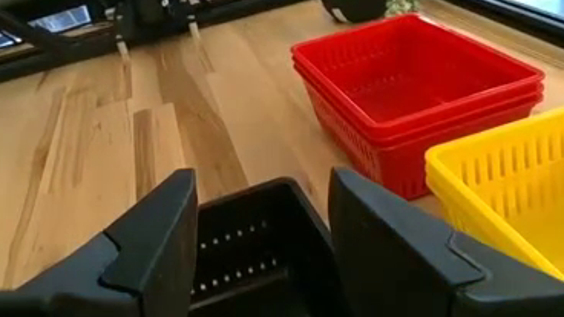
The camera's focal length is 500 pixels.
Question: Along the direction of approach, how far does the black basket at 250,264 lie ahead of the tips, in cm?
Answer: The black basket at 250,264: 13.5 cm.

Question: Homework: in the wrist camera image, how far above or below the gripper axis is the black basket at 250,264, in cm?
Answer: Around 12.7 cm down, I think.

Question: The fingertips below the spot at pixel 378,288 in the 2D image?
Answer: No.

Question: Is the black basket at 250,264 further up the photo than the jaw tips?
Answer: No.

